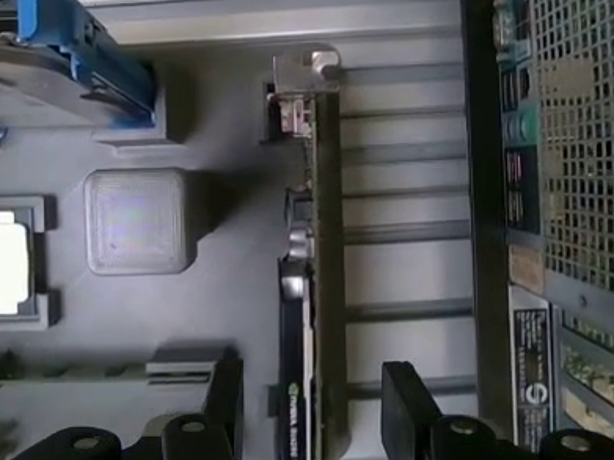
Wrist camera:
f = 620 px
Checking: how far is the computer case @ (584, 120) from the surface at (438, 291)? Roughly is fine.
About 13 centimeters, straight-line.

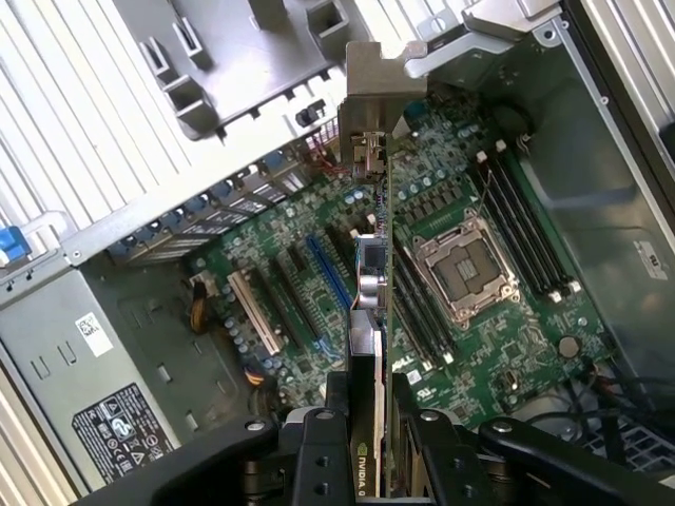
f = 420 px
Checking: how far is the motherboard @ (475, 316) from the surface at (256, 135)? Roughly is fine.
About 27 centimeters, straight-line.

